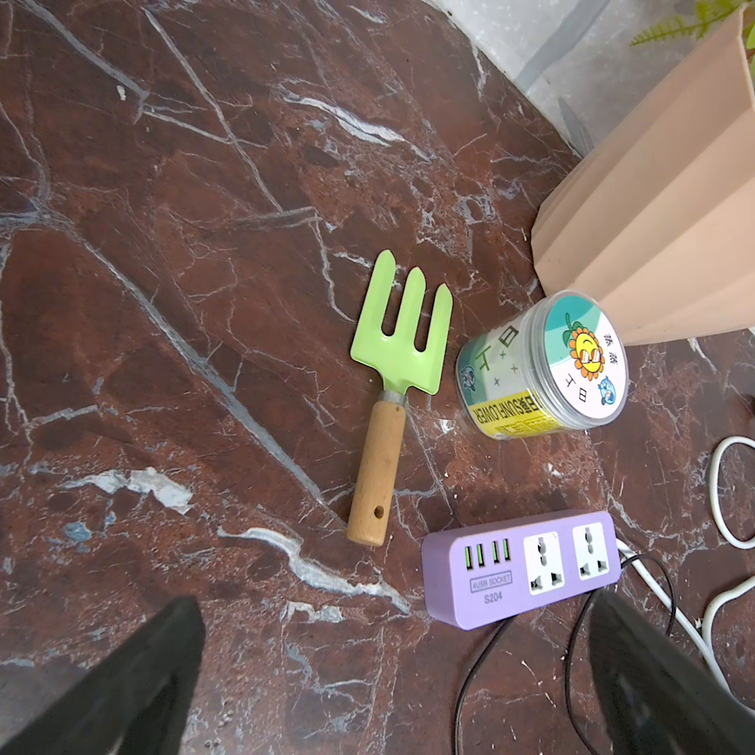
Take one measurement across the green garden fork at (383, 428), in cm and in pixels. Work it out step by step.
Actual size ≈ 18.4 cm
Edge pixels: (364, 544), (411, 270)
Size in the image = sqrt((411 - 364)^2 + (544 - 270)^2) = 278 px
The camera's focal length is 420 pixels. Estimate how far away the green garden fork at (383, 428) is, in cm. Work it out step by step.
Distance = focal length * actual size / size in the image = 420 * 18.4 / 278 = 27.8 cm
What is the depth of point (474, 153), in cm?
39.2
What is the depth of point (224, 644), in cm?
21.4
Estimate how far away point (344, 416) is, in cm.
27.2
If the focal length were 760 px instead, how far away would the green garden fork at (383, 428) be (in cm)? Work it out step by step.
Distance = focal length * actual size / size in the image = 760 * 18.4 / 278 = 50.3 cm
